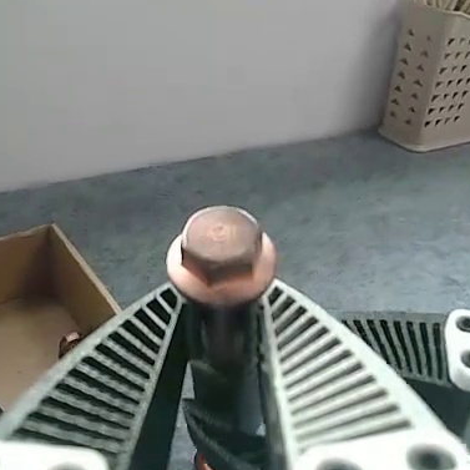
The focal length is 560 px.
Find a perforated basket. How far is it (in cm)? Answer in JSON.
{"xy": [455, 57], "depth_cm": 60.6}
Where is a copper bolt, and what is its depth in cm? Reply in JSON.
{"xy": [222, 257], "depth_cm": 10.4}
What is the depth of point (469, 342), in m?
0.13
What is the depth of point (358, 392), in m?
0.09
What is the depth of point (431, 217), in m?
0.53
